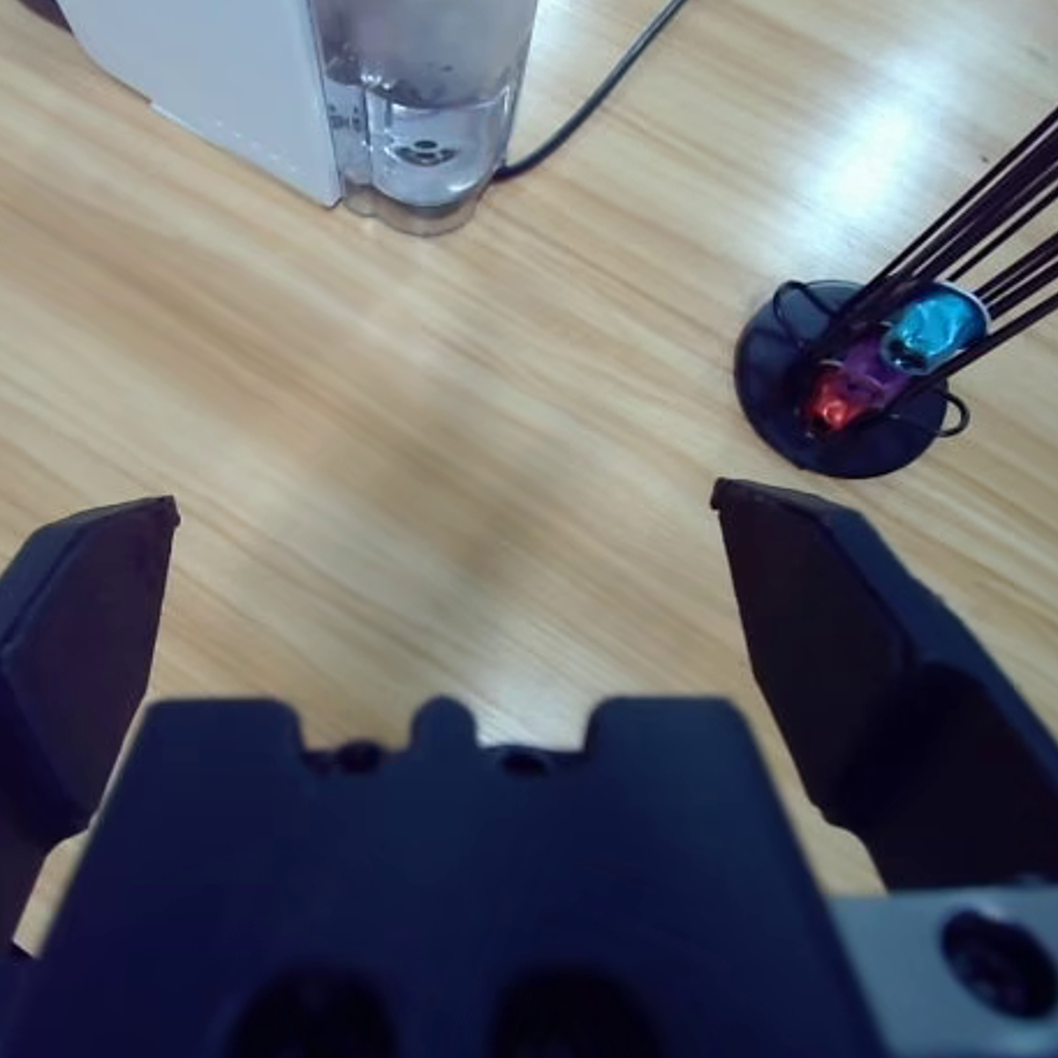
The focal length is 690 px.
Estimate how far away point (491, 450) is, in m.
0.35
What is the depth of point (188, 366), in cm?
36.0
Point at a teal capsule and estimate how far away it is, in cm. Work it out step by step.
Pixel: (934, 329)
Edge pixels: (913, 301), (950, 357)
Size in pixels = √((950 - 913)² + (357 - 301)²) = 67 px
Physical size ≈ 2.7 cm
Distance from the camera = focal length × physical size / size in pixels = 690 × 2.7 / 67 = 27.8 cm
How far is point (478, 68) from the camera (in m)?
0.28
